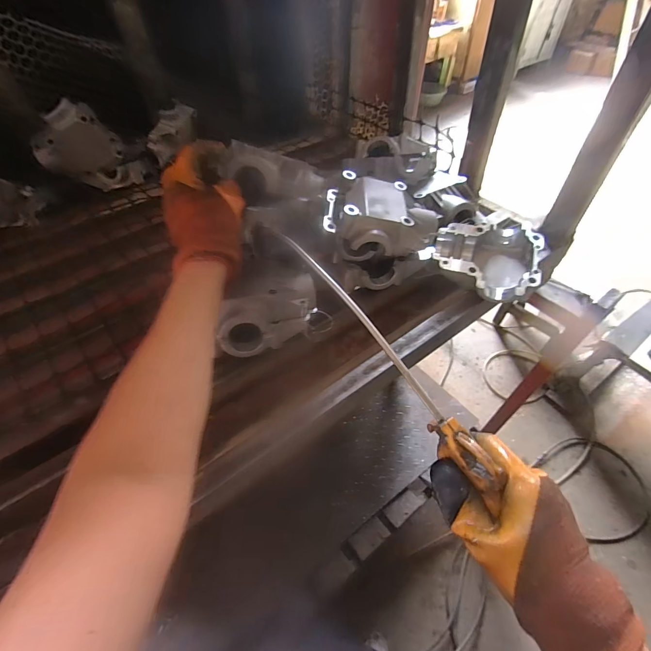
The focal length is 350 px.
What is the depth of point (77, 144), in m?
0.673
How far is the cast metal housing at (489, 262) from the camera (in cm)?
52.9
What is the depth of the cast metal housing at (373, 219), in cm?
50.8
